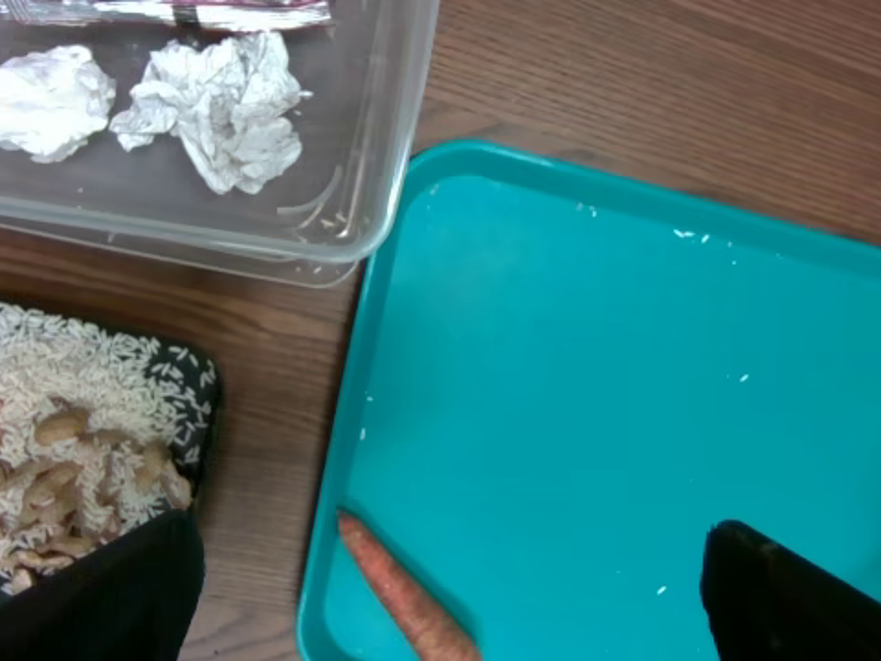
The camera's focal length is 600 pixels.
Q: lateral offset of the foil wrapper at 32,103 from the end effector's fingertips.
left by 16.9 centimetres
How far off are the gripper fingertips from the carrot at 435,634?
24.7 centimetres
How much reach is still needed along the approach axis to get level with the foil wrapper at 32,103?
18.1 centimetres
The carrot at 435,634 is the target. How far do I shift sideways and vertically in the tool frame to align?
left by 1.0 centimetres and down by 20.5 centimetres
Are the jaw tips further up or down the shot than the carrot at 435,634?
up
